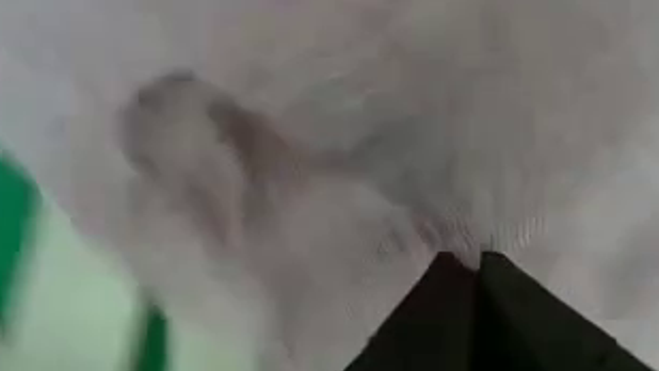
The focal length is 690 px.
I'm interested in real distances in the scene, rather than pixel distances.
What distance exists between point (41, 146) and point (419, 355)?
0.323ft

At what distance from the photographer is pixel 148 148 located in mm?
136

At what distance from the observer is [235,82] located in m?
0.131

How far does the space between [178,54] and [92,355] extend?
0.064m

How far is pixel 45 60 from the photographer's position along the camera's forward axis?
5.30 inches

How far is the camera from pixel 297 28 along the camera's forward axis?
12.9 cm

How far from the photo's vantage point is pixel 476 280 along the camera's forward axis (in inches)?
3.67

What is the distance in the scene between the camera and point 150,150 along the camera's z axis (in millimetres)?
135

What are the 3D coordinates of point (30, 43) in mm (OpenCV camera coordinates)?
(-56, -27, 134)

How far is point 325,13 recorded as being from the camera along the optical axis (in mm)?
128

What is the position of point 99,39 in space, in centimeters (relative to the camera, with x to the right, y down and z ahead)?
(-4.3, -2.8, 13.3)

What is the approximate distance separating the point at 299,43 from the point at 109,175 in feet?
0.149

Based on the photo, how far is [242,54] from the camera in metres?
0.131

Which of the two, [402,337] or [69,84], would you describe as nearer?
[402,337]

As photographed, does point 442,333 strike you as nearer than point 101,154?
Yes
